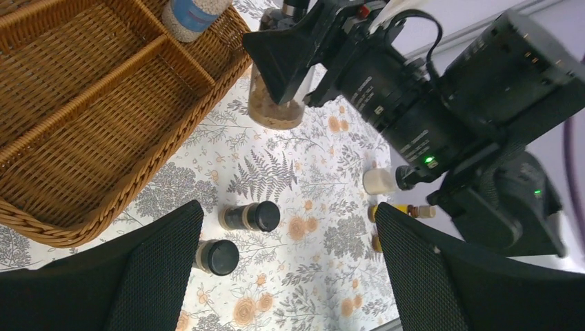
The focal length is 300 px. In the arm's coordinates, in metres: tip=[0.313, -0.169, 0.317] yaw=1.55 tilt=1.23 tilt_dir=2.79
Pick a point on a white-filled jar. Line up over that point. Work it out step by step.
White-filled jar: pixel (190, 15)
Where the gripper would land: (125, 224)
Error right in the image ≈ 0.024 m
Error up in the image ≈ 0.271 m
Image right, in the arm's axes = (cos(yaw), sin(yaw)) = (cos(1.55), sin(1.55)) = (0.021, 1.000)
Image up, in the arm's axes = (-sin(yaw), cos(yaw)) = (-1.000, 0.021)
Move = error right × image right + error up × image up = 0.024 × (0.021, 1.000) + 0.271 × (-1.000, 0.021) = (-0.270, 0.030) m
Target = tip + move = (0.313, -0.169) + (-0.270, 0.030) = (0.043, -0.139) m
Distance to move = √((-0.270)² + 0.030²) = 0.272 m
Lined up before the move (within 0.02 m)? 0.272 ≥ 0.02, so no
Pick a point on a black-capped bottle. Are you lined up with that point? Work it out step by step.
Black-capped bottle: pixel (254, 216)
Where the gripper would land: (125, 224)
Error right in the image ≈ 0.128 m
Error up in the image ≈ 0.011 m
Image right, in the arm's axes = (cos(yaw), sin(yaw)) = (cos(1.55), sin(1.55)) = (0.021, 1.000)
Image up, in the arm's axes = (-sin(yaw), cos(yaw)) = (-1.000, 0.021)
Move = error right × image right + error up × image up = 0.128 × (0.021, 1.000) + 0.011 × (-1.000, 0.021) = (-0.008, 0.128) m
Target = tip + move = (0.313, -0.169) + (-0.008, 0.128) = (0.305, -0.041) m
Distance to move = √((-0.008)² + 0.128²) = 0.128 m
Lined up (within 0.02 m)? 0.128 ≥ 0.02, so no
